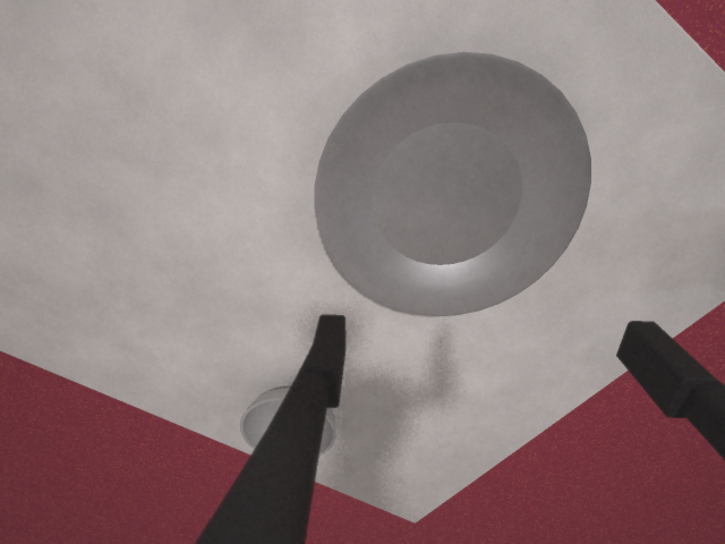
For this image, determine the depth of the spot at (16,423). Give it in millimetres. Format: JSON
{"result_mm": 1761}
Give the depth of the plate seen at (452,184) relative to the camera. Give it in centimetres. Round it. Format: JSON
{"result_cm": 29}
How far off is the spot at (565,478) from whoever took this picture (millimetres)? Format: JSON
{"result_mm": 1833}
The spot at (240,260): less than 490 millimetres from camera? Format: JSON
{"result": true}
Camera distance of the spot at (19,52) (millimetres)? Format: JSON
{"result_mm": 258}
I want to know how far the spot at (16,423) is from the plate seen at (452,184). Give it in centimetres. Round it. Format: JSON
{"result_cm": 231}
